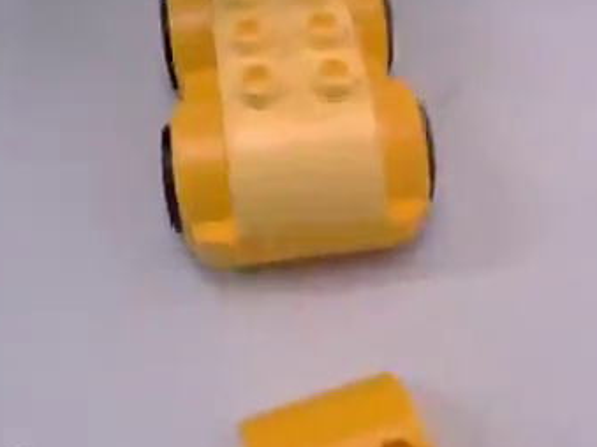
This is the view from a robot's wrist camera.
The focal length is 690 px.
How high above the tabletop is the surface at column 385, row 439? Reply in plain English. Its height is 22mm.
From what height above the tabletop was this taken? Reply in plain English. The camera is at 144mm.
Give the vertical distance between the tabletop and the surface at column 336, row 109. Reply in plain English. Its height is 37mm.
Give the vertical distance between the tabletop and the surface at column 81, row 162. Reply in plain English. It's 0mm up.
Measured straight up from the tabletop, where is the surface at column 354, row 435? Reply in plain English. Its height is 21mm.
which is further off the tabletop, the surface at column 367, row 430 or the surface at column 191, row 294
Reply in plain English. The surface at column 367, row 430 is higher.
